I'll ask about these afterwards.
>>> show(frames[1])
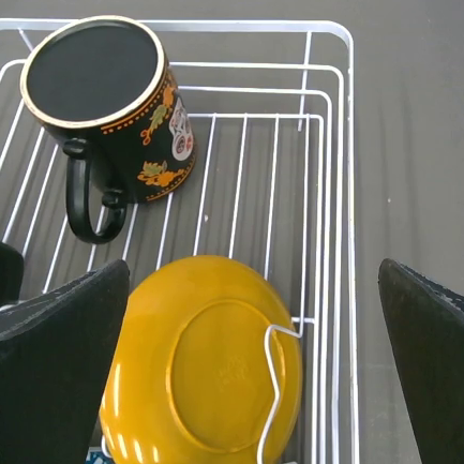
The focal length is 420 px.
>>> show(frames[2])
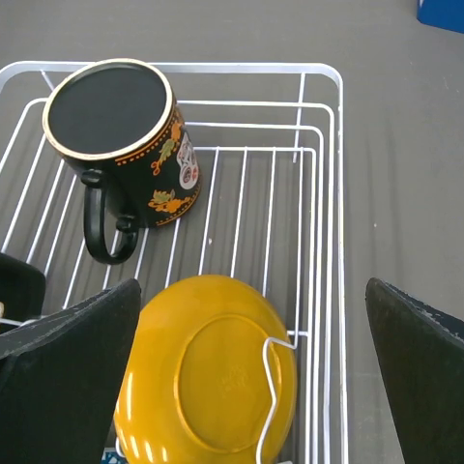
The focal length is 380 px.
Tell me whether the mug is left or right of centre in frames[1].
left
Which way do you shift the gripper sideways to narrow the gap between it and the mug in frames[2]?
left
